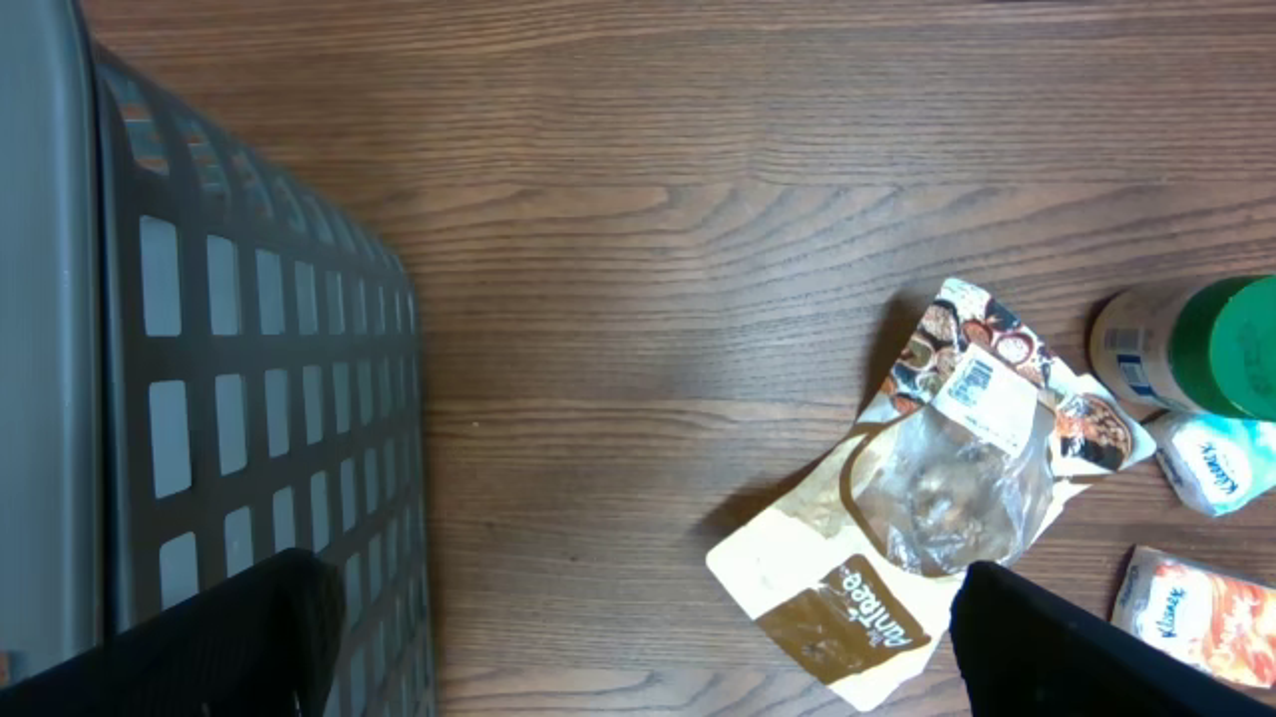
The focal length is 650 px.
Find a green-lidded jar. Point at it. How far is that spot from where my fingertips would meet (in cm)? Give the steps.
Where the fingertips would meet: pixel (634, 590), depth ~ 9.5 cm
Green-lidded jar: pixel (1185, 331), depth ~ 29.2 cm
Forward = object depth - fingertip depth = 29.2 - 9.5 = 19.7 cm
Right of the fingertips ~ 25.0 cm
Down from the fingertips ~ -4.7 cm
Straight-line distance = sqrt(forward**2 + right**2 + down**2) = sqrt(19.7**2 + 25.0**2 + (-4.7)**2) = 32.2 cm
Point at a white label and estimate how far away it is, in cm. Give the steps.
Position in the image: (985, 399)
Edge pixels: (952, 375), (1032, 428)
Span in pixels = sqrt((1032 - 952)**2 + (428 - 375)**2) = 96 px
True span ~ 4.9 cm
Depth = focal length * true span / span in pixels = 650 * 4.9 / 96 = 33.2 cm
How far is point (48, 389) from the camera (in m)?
0.10
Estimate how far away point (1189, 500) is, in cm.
35.7
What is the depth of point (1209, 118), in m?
0.36
